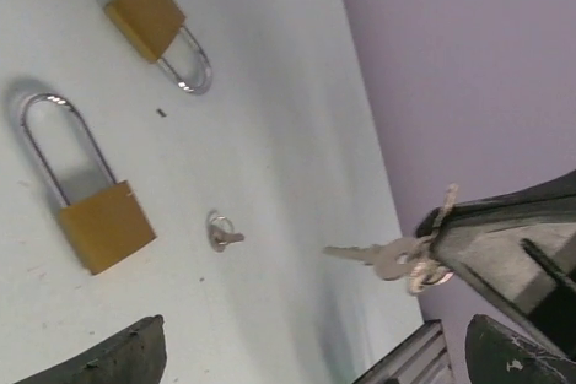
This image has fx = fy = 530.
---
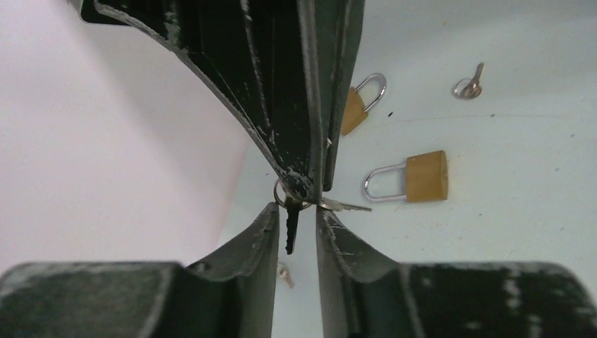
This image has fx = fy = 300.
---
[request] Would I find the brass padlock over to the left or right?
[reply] Right
